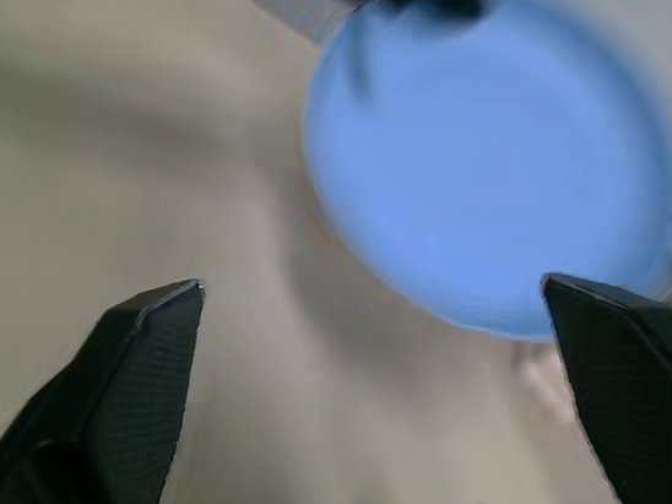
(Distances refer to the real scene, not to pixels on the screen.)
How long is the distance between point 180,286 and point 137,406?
0.03 meters

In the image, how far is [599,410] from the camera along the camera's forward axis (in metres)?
0.08

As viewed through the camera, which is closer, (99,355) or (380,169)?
(99,355)

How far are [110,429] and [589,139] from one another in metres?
0.28

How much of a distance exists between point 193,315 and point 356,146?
0.18 m

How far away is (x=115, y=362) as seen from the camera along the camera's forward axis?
0.210 feet

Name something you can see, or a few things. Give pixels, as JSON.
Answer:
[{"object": "beige bench", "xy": [125, 155]}, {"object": "blue plate", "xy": [493, 167]}]

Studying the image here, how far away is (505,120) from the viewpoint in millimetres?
265

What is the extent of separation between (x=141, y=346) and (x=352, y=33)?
22.5 centimetres

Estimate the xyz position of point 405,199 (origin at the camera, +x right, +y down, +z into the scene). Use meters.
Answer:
(0.036, -0.027, 0.251)

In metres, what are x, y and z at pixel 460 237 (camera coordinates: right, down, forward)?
(0.063, -0.007, 0.247)

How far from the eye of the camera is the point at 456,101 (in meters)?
0.27

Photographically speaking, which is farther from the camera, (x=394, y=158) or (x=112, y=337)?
(x=394, y=158)

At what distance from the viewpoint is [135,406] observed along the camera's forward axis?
0.07 m

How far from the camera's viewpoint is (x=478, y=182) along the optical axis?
256 millimetres

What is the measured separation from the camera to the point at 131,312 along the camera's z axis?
74mm

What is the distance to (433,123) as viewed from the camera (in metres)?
0.26

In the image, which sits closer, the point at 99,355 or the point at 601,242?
the point at 99,355
